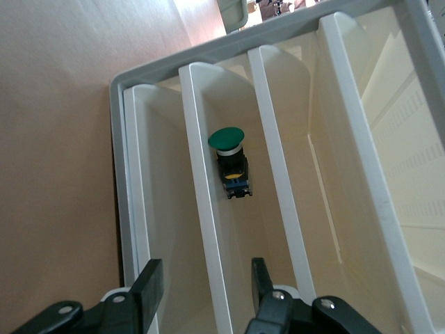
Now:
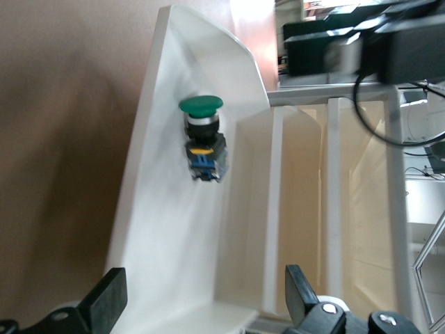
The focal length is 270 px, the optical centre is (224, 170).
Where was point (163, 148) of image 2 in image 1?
moved
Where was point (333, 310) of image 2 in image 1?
on the gripper
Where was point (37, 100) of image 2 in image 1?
out of view
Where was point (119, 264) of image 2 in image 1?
moved
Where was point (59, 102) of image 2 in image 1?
out of view
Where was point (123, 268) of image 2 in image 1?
on the gripper
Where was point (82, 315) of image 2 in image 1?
on the gripper
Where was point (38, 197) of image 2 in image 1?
out of view
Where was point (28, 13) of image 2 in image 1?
out of view
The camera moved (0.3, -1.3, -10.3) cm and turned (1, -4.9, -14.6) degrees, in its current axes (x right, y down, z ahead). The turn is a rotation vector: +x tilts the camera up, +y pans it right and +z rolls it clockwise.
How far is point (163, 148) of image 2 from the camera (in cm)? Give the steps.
Same point in image 1: it moved, so can't triangulate
Estimated depth ≈ 23.1 cm
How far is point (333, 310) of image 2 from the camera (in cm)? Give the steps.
Same point in image 1: it moves with the camera, so can't triangulate
Estimated depth ≈ 10.2 cm
